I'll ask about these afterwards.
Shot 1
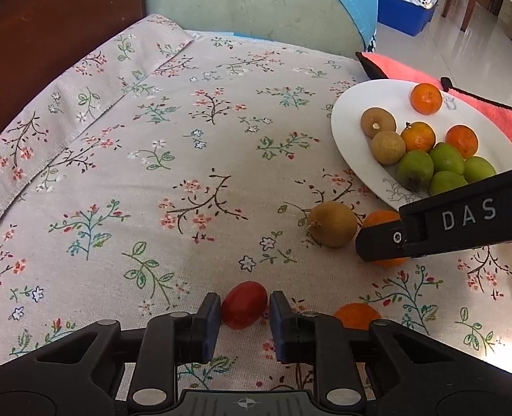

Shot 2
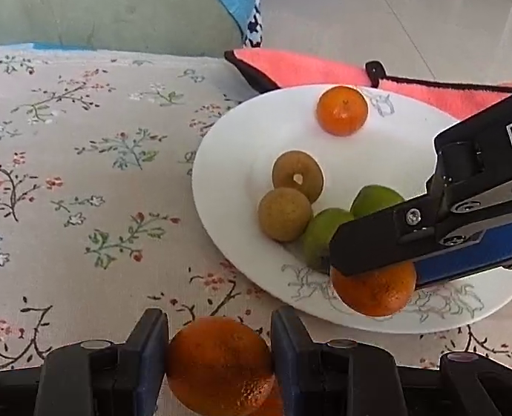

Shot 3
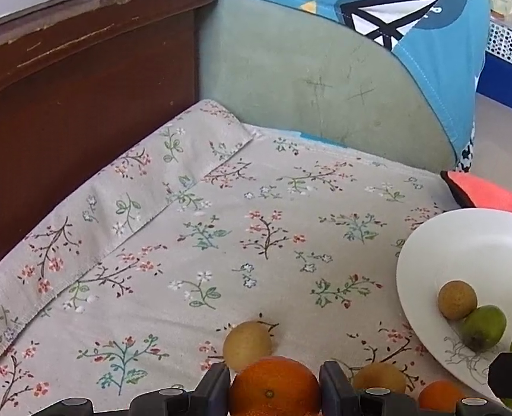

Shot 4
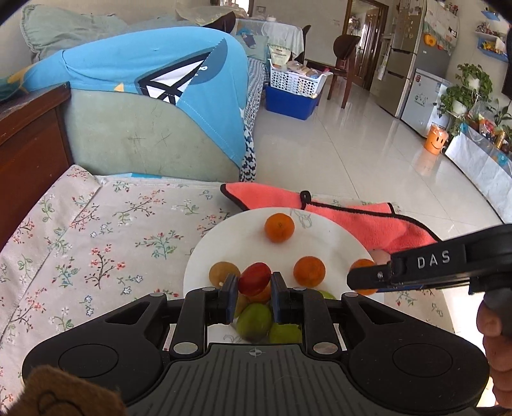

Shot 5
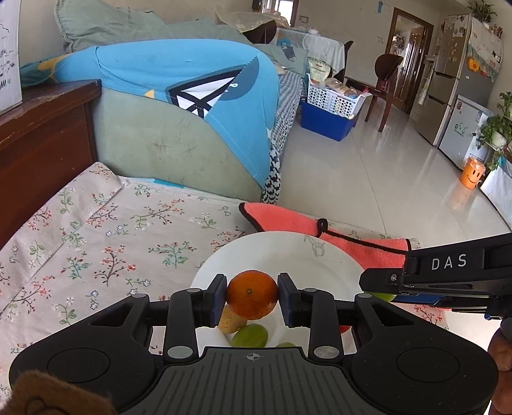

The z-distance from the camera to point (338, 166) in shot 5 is 132.5 cm.
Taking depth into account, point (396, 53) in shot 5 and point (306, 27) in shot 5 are 177.0 cm apart.
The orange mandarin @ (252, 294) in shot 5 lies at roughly 13.0 cm from the camera.
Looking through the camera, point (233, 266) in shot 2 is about 27.3 cm away.
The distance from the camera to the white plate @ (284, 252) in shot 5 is 29.3 cm.
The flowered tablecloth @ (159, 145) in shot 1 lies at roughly 24.6 cm from the camera.
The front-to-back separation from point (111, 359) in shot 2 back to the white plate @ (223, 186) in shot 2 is 19.8 cm.
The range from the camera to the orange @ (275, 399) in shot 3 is 12.7 cm.
